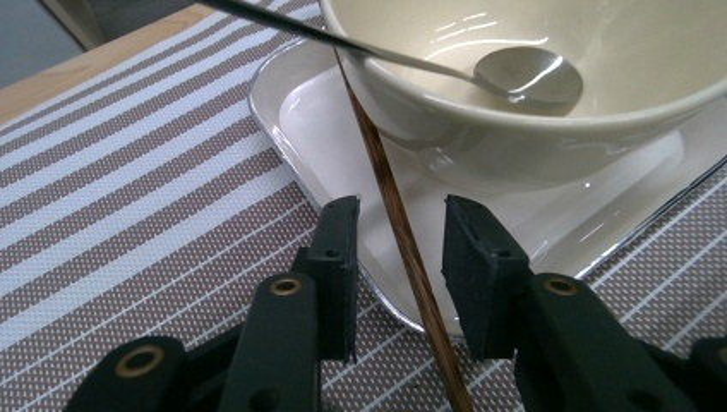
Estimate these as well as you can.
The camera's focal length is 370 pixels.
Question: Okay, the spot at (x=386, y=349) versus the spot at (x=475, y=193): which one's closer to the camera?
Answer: the spot at (x=386, y=349)

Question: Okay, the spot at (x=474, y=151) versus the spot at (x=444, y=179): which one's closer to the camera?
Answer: the spot at (x=474, y=151)

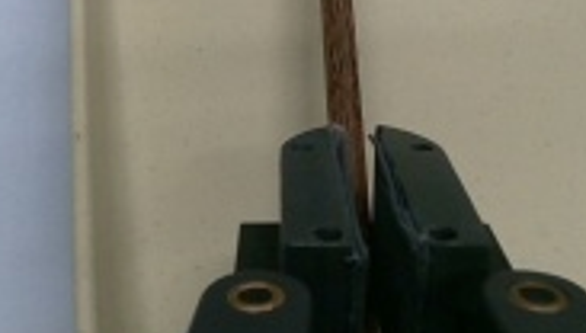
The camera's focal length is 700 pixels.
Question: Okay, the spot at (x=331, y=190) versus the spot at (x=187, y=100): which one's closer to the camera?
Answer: the spot at (x=331, y=190)

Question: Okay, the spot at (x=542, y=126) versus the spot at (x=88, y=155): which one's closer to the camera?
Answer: the spot at (x=88, y=155)

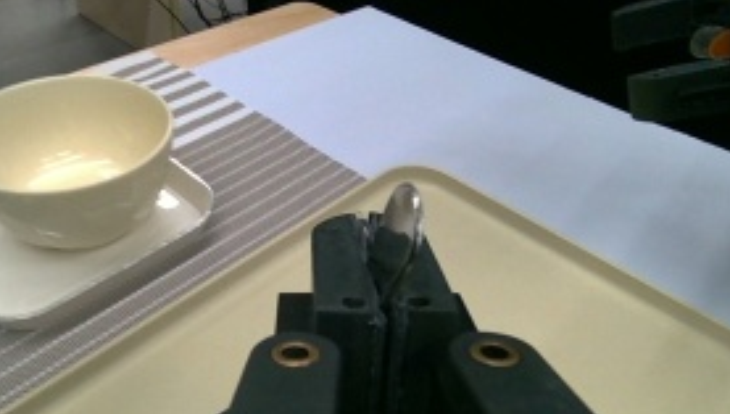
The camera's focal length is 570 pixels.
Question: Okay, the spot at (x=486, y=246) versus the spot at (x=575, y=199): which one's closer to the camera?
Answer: the spot at (x=486, y=246)

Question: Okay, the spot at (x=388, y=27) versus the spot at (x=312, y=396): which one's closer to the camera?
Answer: the spot at (x=312, y=396)

